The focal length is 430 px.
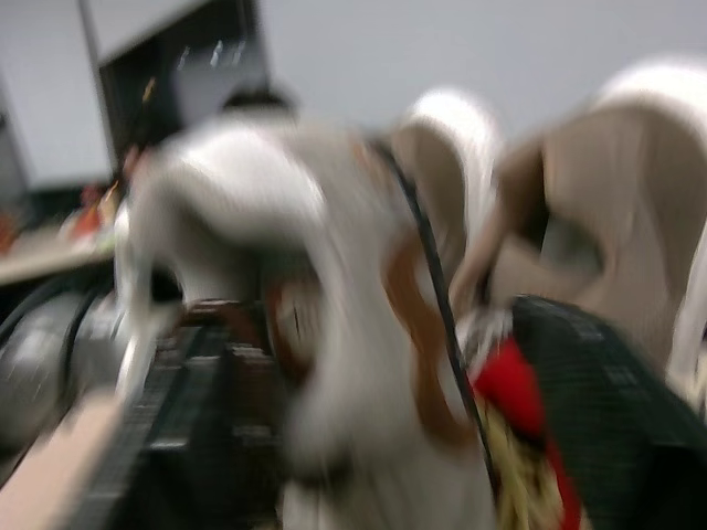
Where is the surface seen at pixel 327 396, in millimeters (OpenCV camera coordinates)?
(-4, 24, 83)

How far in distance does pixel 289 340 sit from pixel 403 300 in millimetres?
25

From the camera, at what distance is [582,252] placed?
196 mm

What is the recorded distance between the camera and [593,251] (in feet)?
0.629

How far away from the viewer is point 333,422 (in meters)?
0.083

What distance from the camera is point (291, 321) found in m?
0.091

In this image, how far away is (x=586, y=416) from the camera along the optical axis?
74 mm

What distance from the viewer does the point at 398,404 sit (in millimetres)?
86

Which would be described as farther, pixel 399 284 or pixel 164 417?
pixel 399 284

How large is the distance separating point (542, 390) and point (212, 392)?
65mm

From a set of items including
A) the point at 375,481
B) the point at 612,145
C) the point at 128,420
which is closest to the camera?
the point at 128,420

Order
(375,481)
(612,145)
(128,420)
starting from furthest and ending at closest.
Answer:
(612,145), (375,481), (128,420)

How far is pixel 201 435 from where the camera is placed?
0.064 meters

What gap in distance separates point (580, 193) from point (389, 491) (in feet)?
0.449

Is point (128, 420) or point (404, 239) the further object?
point (404, 239)

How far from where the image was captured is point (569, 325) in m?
0.081

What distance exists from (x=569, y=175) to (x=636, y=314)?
6.6cm

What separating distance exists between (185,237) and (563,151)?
0.469 feet

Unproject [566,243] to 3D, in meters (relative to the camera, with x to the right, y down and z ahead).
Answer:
(0.102, -0.013, 0.203)

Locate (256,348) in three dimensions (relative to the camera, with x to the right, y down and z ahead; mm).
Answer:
(-19, 16, 88)

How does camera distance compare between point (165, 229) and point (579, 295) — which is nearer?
point (165, 229)

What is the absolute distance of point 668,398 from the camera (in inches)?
2.56
